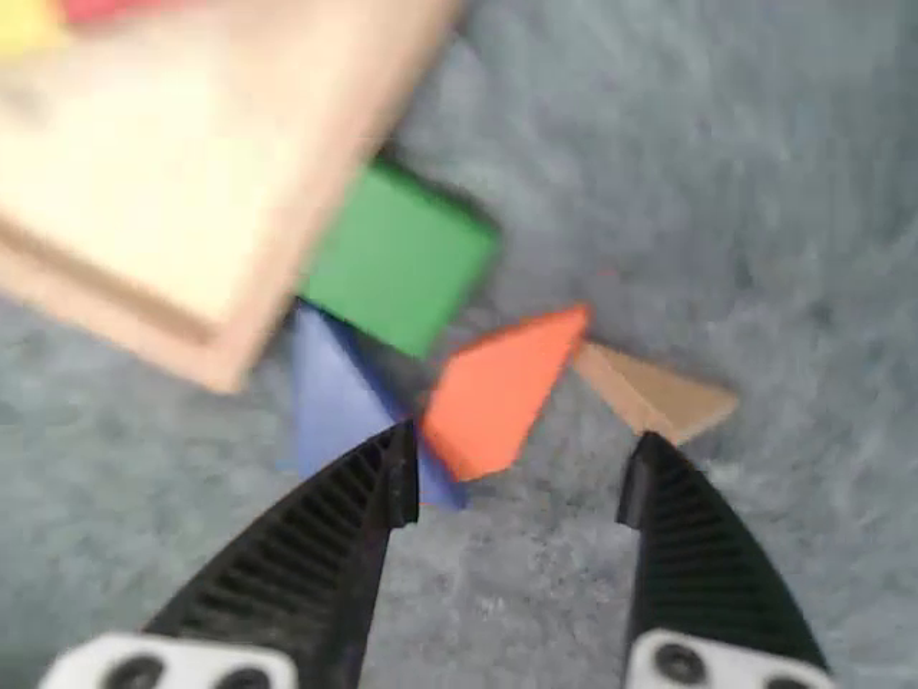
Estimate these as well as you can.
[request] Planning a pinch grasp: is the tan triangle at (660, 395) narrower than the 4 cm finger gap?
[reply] Yes
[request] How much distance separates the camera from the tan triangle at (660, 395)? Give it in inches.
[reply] 6.3 in
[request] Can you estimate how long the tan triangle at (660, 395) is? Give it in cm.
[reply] 3.6 cm
